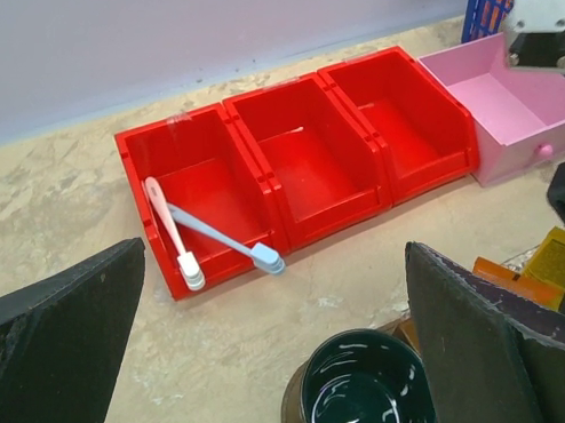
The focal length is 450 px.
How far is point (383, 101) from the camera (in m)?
0.612
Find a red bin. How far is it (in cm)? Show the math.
Pixel: (268, 97)
Edges: (280, 83), (347, 227)
Size in pixels = √((347 - 280)² + (227 - 83)²) = 159 px
Physical size ≈ 18.4 cm
Distance from the camera = focal length × physical size / size in pixels = 450 × 18.4 / 159 = 52.1 cm
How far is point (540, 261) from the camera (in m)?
0.289
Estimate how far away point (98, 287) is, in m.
0.112
